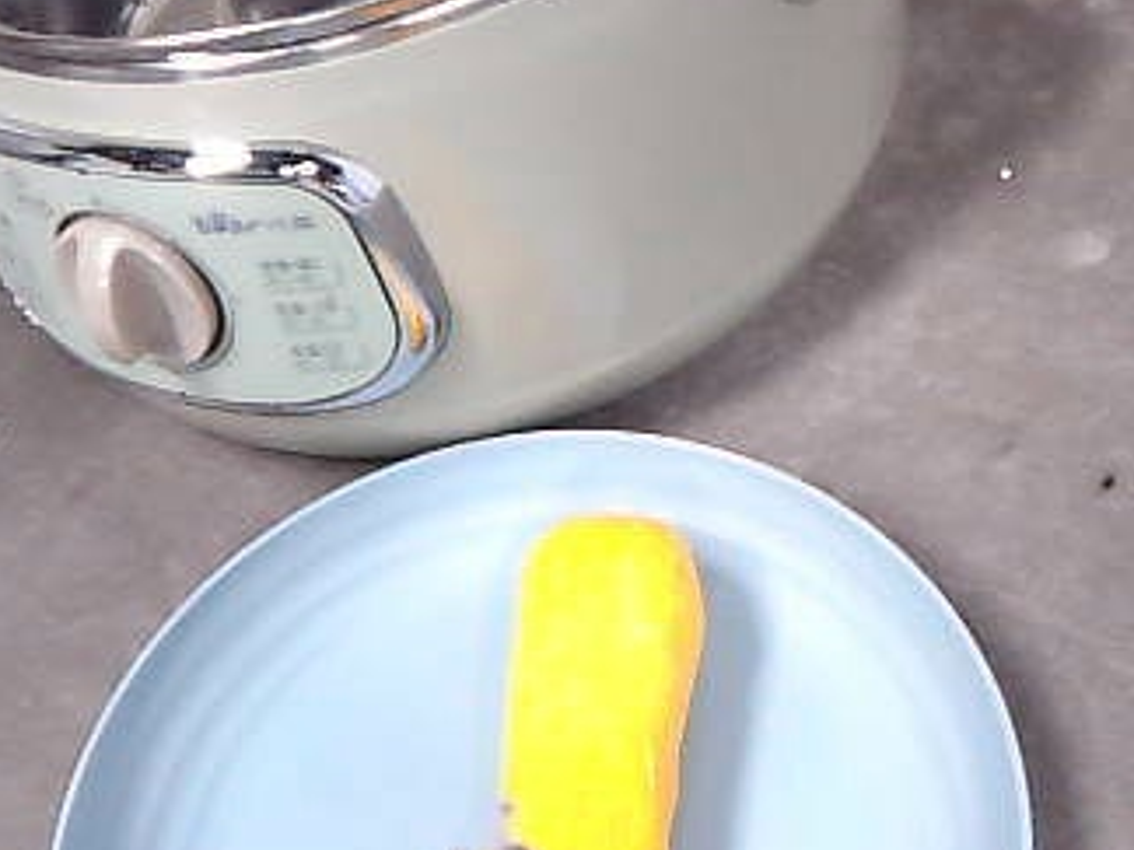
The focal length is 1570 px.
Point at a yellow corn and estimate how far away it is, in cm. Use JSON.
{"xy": [603, 725], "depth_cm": 32.2}
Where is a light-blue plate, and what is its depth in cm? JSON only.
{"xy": [260, 806], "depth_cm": 35.9}
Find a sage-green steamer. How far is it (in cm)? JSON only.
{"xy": [498, 176], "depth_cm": 31.9}
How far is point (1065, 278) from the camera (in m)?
0.397
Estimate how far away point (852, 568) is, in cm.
34.3
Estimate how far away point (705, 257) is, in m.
0.357
